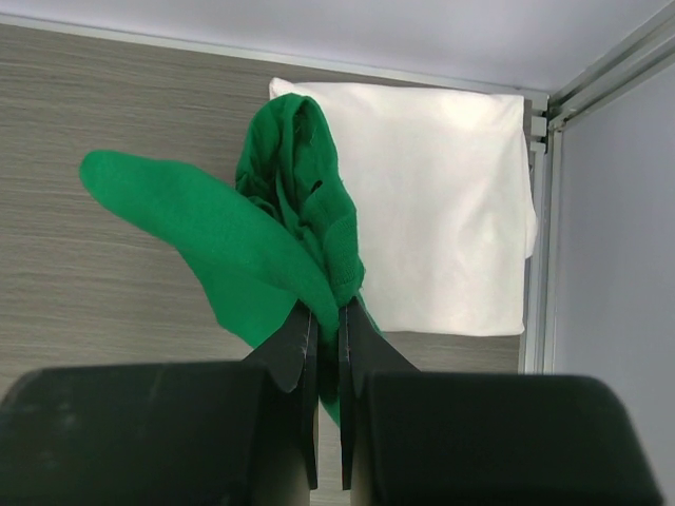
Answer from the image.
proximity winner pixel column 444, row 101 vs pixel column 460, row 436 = pixel column 460, row 436
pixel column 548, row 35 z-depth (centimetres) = 36.4
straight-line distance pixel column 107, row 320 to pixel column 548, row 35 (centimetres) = 47.5
